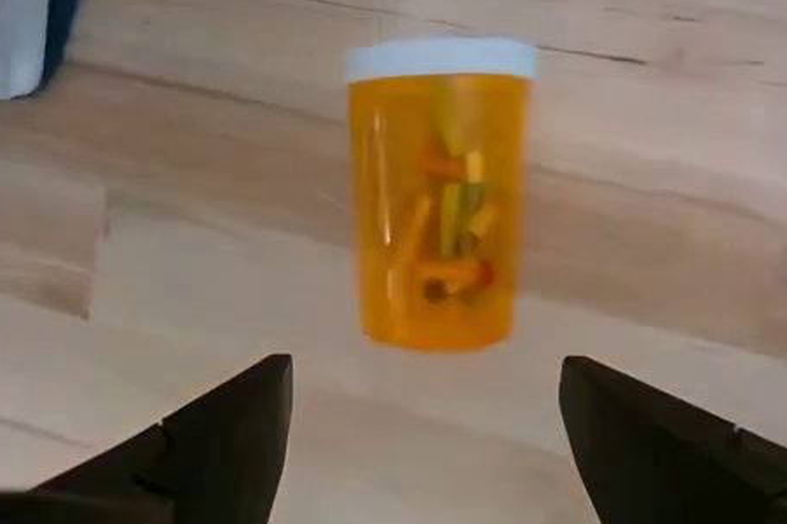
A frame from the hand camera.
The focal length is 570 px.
(1) How long is it, the orange pill bottle @ (438, 208)? Report lengths in m.
Solution: 0.082 meters.
(2) gripper aperture needed for the orange pill bottle @ (438, 208)? Report lengths in m.
Solution: 0.044 meters.
